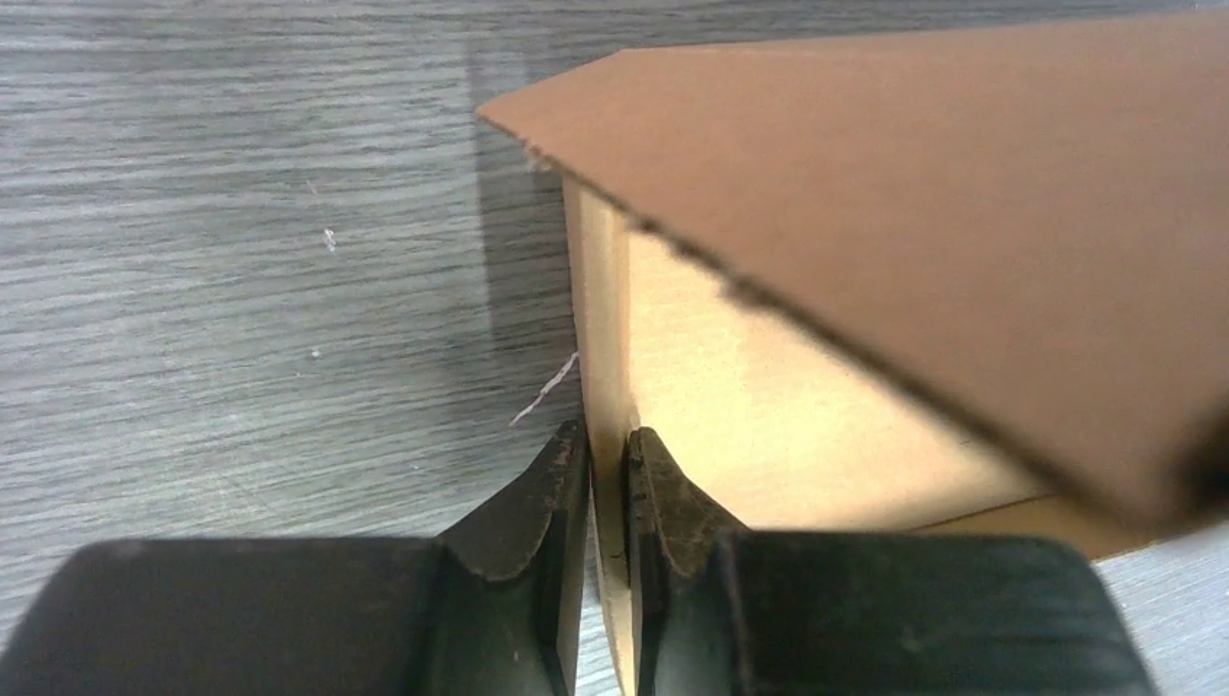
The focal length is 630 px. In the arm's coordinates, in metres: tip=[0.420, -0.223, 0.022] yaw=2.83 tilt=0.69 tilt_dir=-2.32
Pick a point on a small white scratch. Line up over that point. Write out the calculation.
Small white scratch: pixel (574, 355)
Spot straight below the gripper: (600, 423)
Gap right in the picture ≈ -0.006 m
Gap up in the picture ≈ 0.017 m
Picture right, in the arm's axes = (cos(yaw), sin(yaw)) = (cos(2.83), sin(2.83)) = (-0.952, 0.307)
Picture up, in the arm's axes = (-sin(yaw), cos(yaw)) = (-0.307, -0.952)
Move = gap right × picture right + gap up × picture up = -0.006 × (-0.952, 0.307) + 0.017 × (-0.307, -0.952) = (0.000, -0.018) m
Target = tip + move = (0.420, -0.223) + (0.000, -0.018) = (0.420, -0.241) m
Distance to move = √(0.000² + (-0.018)²) = 0.018 m
Lined up to begin with (within 0.02 m)? 0.018 < 0.02, so yes
